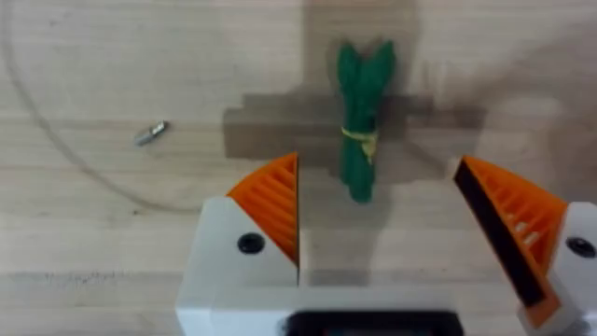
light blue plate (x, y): not found
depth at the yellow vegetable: yellow vegetable not visible
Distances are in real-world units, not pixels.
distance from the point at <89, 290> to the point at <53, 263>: 4 cm
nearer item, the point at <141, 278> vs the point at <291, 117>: the point at <291, 117>
